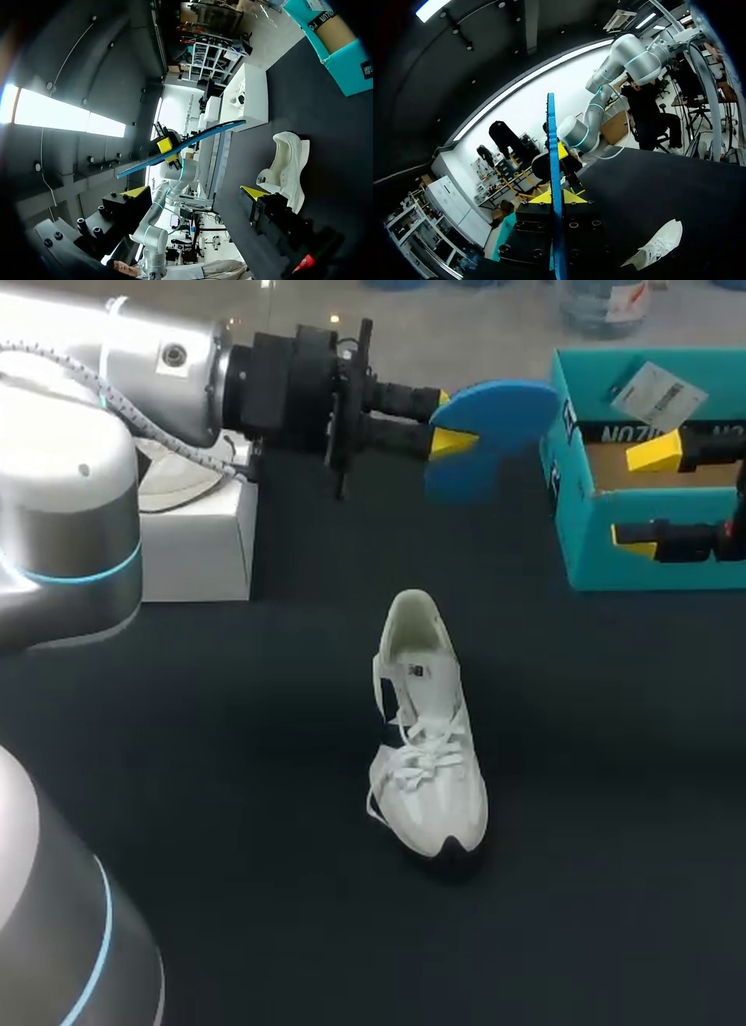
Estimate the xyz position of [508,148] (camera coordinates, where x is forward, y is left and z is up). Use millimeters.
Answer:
(2645, 1120, -126)

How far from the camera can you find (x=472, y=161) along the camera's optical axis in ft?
9.615

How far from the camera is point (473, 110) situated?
2538 mm

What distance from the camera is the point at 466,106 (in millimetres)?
2481

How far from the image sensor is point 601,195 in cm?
57.8

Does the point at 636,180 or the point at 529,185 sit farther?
the point at 529,185

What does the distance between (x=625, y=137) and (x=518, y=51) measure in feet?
11.425

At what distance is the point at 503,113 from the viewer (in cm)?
298.7

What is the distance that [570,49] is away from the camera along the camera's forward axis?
2.694m

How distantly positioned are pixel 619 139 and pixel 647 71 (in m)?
2.750

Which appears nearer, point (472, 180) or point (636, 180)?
point (636, 180)

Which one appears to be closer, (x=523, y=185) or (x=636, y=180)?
(x=636, y=180)

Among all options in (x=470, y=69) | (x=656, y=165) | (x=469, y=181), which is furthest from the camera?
(x=469, y=181)

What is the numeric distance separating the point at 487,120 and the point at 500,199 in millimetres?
2361

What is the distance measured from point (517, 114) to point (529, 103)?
1.347 feet

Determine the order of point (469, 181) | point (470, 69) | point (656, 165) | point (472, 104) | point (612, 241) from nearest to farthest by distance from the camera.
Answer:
point (612, 241)
point (656, 165)
point (470, 69)
point (472, 104)
point (469, 181)

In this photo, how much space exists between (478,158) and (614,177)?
11.374ft

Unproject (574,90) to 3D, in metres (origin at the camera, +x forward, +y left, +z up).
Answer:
(3.186, -0.459, 1.448)

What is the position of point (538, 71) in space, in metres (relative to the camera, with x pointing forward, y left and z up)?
(2.707, 0.494, 1.819)

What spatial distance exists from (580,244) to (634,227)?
429 mm

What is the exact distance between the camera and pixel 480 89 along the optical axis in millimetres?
2501

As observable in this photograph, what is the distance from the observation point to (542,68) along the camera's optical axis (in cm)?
270.2

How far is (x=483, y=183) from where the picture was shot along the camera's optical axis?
2944 mm
